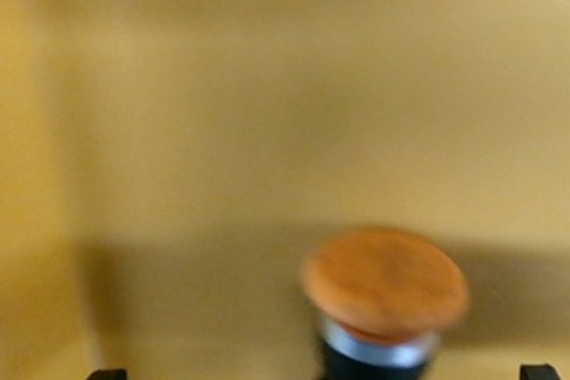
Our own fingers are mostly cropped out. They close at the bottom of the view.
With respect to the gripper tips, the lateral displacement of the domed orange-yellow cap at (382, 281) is 14 millimeters right.
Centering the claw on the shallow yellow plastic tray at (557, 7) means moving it 54 millimeters right and 90 millimeters up.
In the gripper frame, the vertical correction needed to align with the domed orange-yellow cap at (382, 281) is 26 millimeters up.
